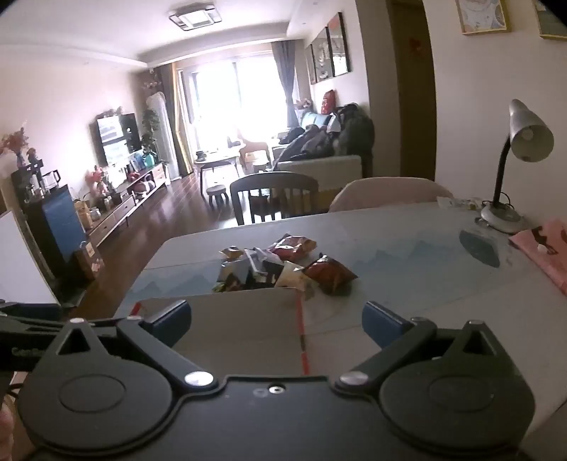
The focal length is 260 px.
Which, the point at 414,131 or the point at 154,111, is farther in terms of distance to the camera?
the point at 154,111

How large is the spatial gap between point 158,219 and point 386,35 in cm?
333.5

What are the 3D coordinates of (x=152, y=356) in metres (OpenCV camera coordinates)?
(-0.035, 0.032, 0.062)

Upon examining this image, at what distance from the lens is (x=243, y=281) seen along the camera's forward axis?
22.18 inches

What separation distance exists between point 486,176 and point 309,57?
3877 mm

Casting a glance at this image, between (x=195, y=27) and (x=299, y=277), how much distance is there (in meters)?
4.205

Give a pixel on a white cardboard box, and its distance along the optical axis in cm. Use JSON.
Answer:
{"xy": [240, 329], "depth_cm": 42.9}

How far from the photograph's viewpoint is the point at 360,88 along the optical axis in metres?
2.079

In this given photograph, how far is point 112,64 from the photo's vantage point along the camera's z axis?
9.093 feet

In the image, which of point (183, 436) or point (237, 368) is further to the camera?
point (237, 368)

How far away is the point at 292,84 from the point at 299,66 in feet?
1.296

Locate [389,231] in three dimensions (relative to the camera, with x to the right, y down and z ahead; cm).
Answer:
(31.4, -3.1, 70.2)

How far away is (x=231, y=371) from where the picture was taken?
385 millimetres

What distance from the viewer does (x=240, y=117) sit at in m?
4.601

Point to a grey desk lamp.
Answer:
[529, 137]

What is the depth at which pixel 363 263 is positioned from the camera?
59.6 centimetres

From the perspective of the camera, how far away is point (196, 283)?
613 mm

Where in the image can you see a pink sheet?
(542, 248)

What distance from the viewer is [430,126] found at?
2.035 meters

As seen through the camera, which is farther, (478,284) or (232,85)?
(232,85)
